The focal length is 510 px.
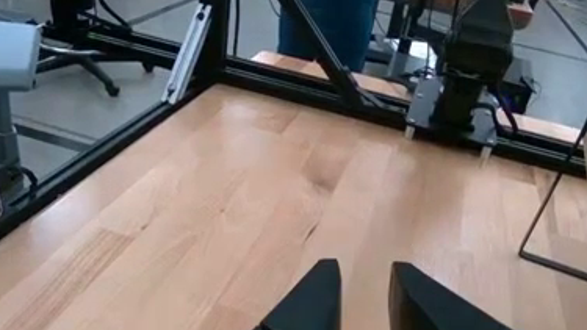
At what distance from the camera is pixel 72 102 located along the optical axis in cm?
246.7

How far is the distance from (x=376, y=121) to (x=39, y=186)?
431mm

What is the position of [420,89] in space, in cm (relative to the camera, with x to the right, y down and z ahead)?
(18.9, -11.1, 75.3)

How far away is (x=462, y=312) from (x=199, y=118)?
608 millimetres

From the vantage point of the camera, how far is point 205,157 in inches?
22.76

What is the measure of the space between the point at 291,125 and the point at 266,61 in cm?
23.1

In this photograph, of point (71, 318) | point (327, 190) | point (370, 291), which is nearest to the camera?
point (71, 318)

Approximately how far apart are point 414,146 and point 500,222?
17.2cm

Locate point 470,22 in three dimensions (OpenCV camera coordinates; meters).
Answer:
(0.214, -0.171, 0.612)

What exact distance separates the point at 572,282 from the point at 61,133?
215.6cm

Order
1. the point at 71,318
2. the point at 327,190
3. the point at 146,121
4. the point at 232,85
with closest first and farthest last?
the point at 71,318, the point at 327,190, the point at 146,121, the point at 232,85

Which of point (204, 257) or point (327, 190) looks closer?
point (204, 257)

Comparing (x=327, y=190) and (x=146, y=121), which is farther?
(x=146, y=121)

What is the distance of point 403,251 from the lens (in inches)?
18.69

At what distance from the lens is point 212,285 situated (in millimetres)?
404

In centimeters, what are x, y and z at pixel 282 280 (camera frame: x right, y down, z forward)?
(-0.9, 9.6, 42.0)

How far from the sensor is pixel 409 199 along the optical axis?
55.9 centimetres

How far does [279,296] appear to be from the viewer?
40.3 centimetres

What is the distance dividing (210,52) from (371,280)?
443 mm

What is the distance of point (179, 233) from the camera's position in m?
0.456

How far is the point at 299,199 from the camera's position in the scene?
529 mm

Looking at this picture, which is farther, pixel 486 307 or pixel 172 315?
pixel 486 307

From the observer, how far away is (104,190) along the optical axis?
500 millimetres
